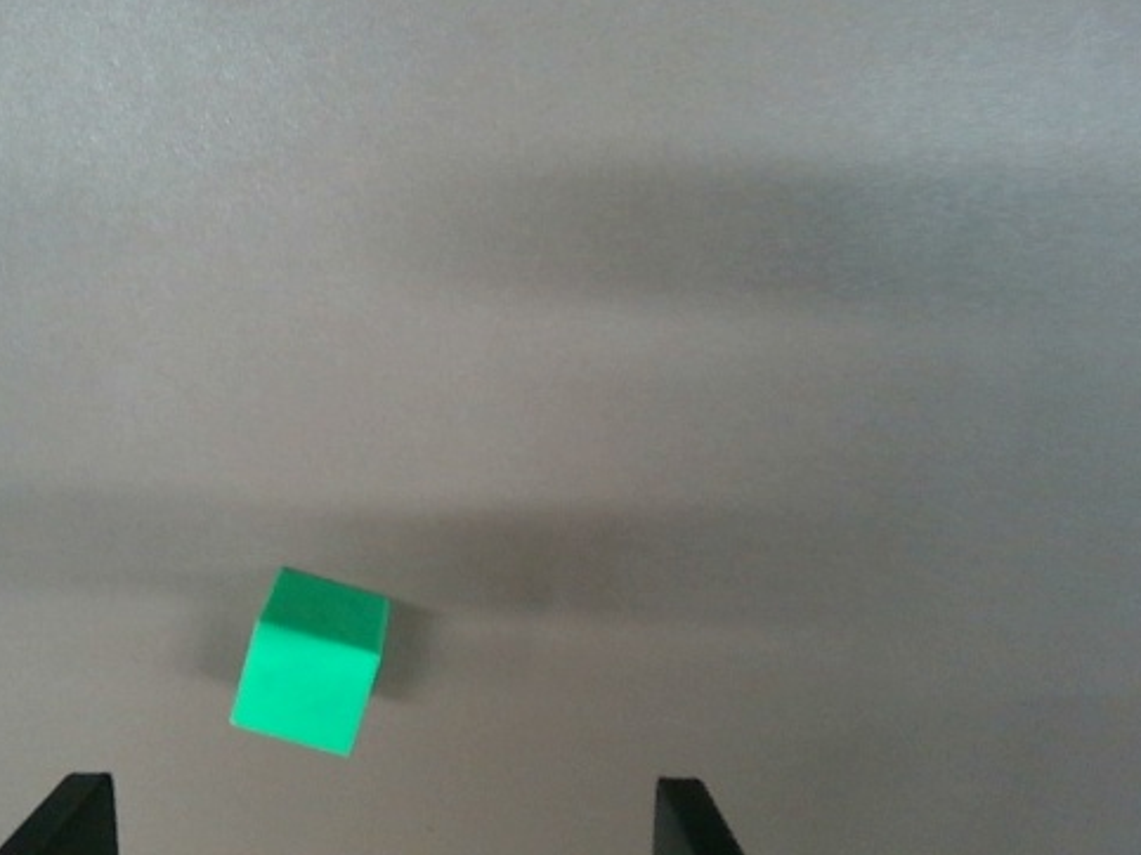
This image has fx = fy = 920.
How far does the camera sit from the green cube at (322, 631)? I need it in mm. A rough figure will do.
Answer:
About 252 mm
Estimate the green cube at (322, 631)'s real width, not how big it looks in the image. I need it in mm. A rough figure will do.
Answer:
About 35 mm
